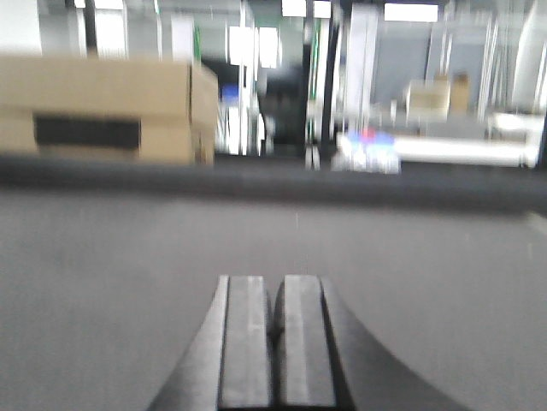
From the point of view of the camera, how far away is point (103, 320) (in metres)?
0.45

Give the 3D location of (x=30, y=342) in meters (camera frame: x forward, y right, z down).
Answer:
(0.384, -0.219, 0.136)

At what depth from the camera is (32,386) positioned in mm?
337

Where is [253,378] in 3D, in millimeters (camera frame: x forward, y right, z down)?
(76, -4, 33)

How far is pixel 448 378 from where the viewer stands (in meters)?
0.39

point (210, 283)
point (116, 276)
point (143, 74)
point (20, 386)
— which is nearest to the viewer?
point (20, 386)

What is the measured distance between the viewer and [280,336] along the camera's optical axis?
89mm

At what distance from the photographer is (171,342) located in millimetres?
421

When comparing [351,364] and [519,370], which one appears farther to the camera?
[519,370]

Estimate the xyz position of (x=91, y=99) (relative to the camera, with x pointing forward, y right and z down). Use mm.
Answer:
(951, -405, -205)

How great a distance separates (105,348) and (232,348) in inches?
14.54

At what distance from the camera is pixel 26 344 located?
1.249 ft

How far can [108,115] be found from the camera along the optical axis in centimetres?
95.4

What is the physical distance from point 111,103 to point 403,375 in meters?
0.98

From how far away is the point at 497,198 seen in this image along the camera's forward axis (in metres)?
0.85

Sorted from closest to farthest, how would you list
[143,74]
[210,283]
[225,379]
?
[225,379] < [210,283] < [143,74]

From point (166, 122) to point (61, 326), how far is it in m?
0.60

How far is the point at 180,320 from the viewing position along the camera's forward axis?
468mm

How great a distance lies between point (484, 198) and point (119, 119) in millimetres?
762

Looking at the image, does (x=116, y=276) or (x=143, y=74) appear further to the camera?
(x=143, y=74)

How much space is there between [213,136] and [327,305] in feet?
3.41

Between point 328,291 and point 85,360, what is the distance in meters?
0.35

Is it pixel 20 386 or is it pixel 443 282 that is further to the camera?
pixel 443 282
